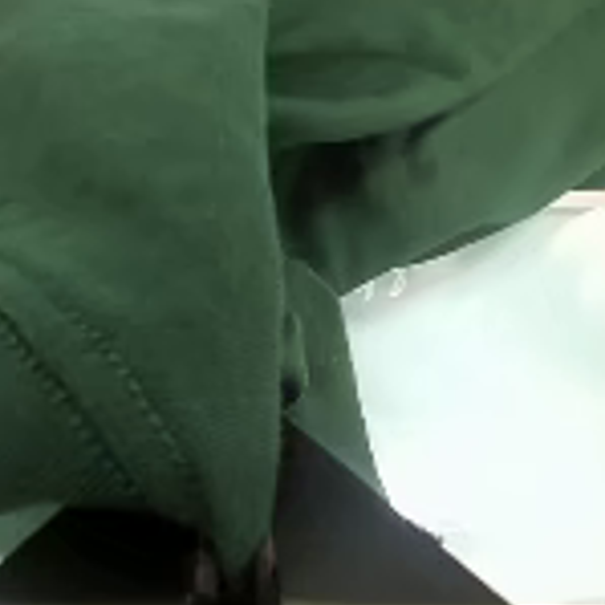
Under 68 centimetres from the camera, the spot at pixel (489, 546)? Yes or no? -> yes
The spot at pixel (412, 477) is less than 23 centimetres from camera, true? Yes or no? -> no
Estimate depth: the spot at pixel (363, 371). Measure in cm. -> 34.2
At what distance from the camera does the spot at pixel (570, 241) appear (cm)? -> 38.8
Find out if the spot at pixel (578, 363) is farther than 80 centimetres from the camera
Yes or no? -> no
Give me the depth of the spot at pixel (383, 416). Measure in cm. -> 35.1
